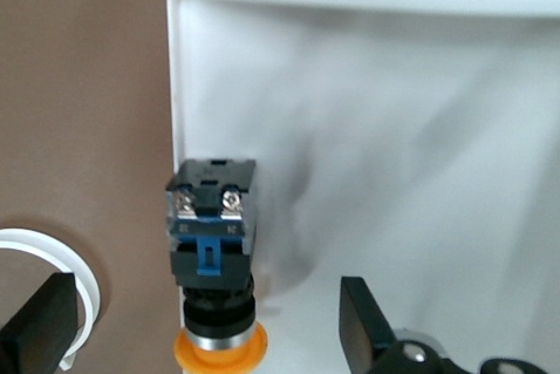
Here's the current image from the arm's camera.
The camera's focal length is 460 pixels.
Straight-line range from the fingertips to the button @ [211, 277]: 0.005 m.
